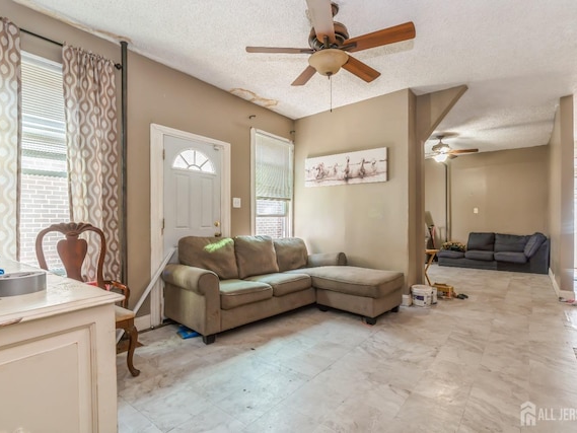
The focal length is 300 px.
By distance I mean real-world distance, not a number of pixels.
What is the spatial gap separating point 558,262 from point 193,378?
531cm

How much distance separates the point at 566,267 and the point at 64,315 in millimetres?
5610

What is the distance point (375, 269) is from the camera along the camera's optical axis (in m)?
4.12

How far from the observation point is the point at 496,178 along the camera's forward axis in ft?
23.0

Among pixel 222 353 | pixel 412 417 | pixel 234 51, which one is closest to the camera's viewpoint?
pixel 412 417

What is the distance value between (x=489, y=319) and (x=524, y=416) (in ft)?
6.07

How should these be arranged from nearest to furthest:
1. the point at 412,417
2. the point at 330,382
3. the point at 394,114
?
the point at 412,417
the point at 330,382
the point at 394,114

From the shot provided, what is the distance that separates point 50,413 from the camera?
37.7 inches

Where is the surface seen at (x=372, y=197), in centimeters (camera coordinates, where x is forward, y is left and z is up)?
(419, -121, 27)

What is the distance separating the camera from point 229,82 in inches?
150

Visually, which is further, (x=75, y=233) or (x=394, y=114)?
(x=394, y=114)

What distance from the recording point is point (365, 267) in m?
4.24

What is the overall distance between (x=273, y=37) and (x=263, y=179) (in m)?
2.14

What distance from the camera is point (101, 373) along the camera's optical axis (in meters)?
1.05

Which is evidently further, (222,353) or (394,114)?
(394,114)

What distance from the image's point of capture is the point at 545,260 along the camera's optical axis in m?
5.86

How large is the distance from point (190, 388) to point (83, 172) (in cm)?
206

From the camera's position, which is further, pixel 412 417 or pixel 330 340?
pixel 330 340

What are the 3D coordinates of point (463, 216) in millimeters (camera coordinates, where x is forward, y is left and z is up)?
(7534, -4582, -1)

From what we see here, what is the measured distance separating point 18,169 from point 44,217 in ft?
1.44

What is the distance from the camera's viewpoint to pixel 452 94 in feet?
12.4

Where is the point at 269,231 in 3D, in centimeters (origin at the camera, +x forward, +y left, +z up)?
(489, 30, -25)

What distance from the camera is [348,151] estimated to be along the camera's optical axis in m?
4.46
